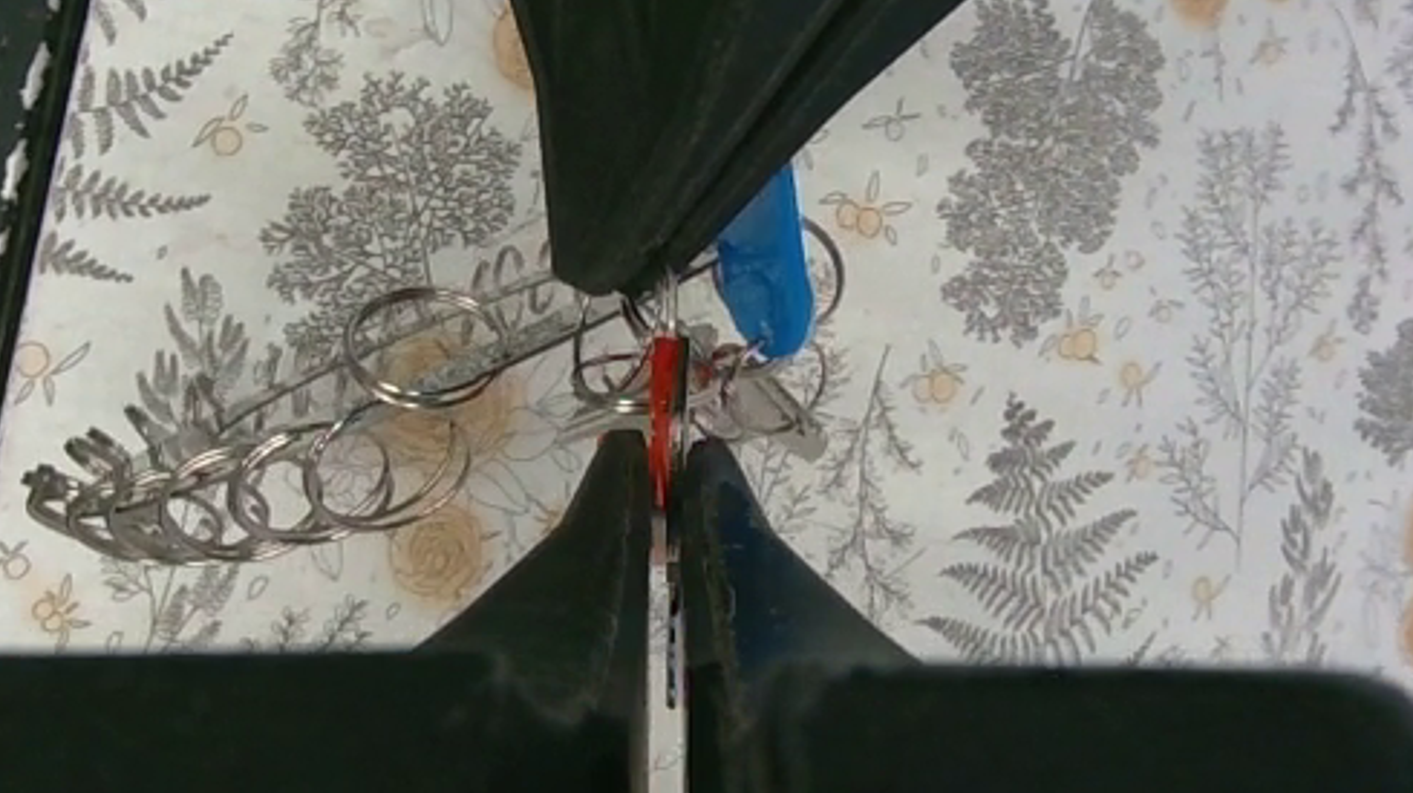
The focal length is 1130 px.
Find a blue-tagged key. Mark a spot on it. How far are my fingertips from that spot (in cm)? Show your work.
Where the fingertips would meet: pixel (671, 463), depth ≈ 14.9 cm
Blue-tagged key: pixel (765, 286), depth ≈ 15.7 cm
Ahead = object depth - fingertip depth = 15.7 - 14.9 = 0.8 cm
Right of the fingertips ≈ 1.3 cm
Down from the fingertips ≈ -2.3 cm
Distance = √(ahead² + right² + down²) = √(0.8² + 1.3² + (-2.3)²) = 2.8 cm
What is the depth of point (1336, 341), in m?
0.441
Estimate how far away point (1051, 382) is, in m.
0.392
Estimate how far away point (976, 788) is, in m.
0.032
